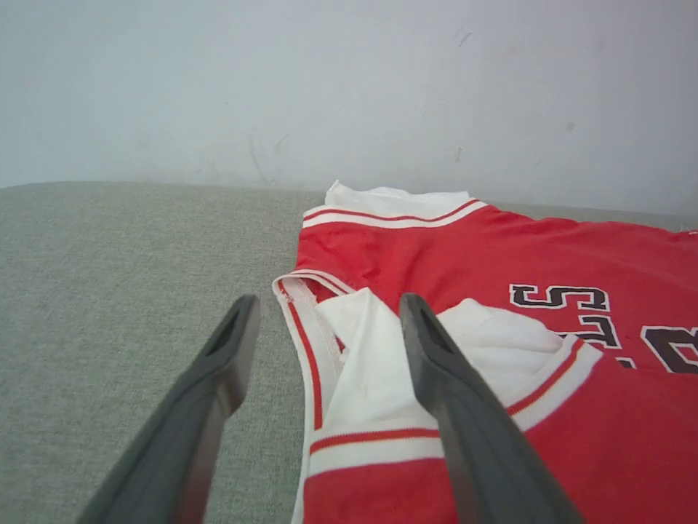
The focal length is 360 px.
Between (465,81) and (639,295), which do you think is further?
(465,81)

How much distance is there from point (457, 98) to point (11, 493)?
0.48 m

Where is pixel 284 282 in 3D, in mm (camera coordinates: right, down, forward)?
(-42, 13, 234)

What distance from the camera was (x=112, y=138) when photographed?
45.6cm

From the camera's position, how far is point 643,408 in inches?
6.79

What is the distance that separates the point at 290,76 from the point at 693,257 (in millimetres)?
425

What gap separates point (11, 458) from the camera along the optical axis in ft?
0.49

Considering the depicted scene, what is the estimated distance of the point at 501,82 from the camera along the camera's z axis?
1.321 feet

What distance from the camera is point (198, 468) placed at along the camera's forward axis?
6.4cm

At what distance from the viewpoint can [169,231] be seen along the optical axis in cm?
28.5

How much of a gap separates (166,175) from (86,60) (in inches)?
6.20

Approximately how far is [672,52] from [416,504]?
0.52 meters

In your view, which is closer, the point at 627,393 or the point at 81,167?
the point at 627,393

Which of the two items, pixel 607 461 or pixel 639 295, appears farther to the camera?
pixel 639 295

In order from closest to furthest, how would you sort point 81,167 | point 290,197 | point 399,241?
1. point 399,241
2. point 290,197
3. point 81,167

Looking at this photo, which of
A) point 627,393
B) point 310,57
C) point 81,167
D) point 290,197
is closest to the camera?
point 627,393

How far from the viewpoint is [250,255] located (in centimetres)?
26.2

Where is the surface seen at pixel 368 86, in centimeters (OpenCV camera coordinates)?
(2.3, -20.1, 40.9)

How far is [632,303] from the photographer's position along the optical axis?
0.24 m

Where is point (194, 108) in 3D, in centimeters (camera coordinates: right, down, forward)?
(-18.9, -18.8, 42.9)

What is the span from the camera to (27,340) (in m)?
0.20

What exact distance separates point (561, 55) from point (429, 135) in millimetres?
162

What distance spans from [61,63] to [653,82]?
68.2 cm
